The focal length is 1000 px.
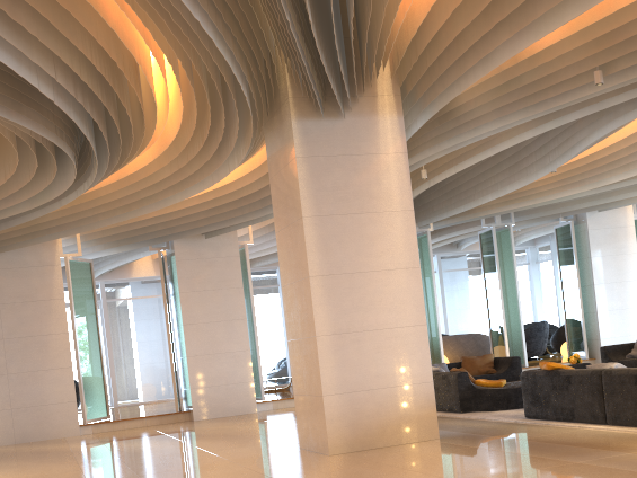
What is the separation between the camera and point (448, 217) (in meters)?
20.4

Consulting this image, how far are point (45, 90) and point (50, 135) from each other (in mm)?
1713

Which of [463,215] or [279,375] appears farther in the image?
[279,375]

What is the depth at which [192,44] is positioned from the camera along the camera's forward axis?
8.40 metres

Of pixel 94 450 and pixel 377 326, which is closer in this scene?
pixel 377 326

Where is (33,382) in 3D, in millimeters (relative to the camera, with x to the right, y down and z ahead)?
(-5284, 2698, 19067)

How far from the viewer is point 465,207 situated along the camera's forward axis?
19.7 metres

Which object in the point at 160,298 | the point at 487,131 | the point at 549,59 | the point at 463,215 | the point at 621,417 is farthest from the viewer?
the point at 160,298

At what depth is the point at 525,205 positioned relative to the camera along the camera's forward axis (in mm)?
19859

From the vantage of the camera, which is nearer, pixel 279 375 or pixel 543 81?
pixel 543 81

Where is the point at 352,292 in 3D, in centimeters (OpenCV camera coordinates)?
(36, 57, 1057)

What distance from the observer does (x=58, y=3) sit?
812 centimetres

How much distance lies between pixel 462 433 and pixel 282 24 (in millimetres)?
5088

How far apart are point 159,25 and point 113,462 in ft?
20.2

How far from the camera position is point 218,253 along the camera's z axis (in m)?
20.0

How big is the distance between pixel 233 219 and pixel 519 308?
7.20 meters

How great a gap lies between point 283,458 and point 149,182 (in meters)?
5.78

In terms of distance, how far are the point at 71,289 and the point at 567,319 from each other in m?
11.1

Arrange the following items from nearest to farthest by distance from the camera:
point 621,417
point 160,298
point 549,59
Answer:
point 621,417 → point 549,59 → point 160,298

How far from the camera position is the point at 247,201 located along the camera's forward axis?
56.2 ft

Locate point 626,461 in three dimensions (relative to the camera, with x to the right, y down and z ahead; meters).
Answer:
(2.33, 1.68, 7.29)

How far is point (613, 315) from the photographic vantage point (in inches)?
874

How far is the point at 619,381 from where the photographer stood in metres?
9.52
